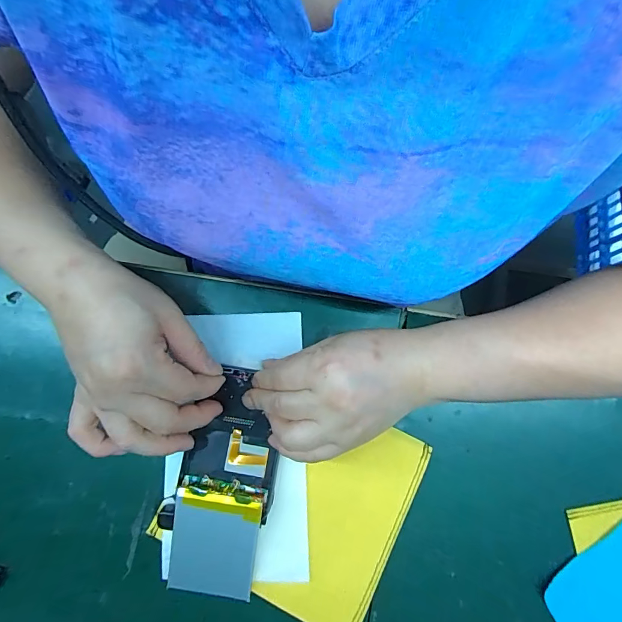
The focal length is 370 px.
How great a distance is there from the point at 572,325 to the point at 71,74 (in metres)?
0.307

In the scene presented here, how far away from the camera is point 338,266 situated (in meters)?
0.226

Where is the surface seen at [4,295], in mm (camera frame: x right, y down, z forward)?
(-260, -13, 318)

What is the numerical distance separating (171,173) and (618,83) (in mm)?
194

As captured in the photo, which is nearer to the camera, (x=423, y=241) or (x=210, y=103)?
(x=210, y=103)

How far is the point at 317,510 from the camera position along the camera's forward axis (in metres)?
0.284

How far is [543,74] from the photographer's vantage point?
0.136 metres

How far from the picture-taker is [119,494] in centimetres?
29.3

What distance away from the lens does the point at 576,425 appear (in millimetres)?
301

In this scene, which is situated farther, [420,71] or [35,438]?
[35,438]

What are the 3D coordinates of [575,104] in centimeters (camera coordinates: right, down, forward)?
(9.9, -7.7, 14.0)

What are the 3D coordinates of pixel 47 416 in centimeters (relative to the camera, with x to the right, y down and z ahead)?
(-21.3, 8.5, 30.2)

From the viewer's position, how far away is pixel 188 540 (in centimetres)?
27.3

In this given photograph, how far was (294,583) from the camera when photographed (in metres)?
0.276

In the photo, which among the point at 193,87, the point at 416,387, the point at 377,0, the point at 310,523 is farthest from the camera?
the point at 310,523

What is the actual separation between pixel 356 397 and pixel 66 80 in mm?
221

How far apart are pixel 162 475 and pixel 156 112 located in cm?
25.6

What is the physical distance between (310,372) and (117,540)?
0.682 ft

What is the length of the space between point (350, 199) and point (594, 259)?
1.571 ft

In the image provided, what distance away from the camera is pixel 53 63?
0.164 meters

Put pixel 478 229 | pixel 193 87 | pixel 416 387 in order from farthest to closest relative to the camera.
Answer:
pixel 416 387 > pixel 478 229 > pixel 193 87

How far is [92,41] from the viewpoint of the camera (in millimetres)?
155

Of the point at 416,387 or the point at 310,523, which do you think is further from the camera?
the point at 310,523
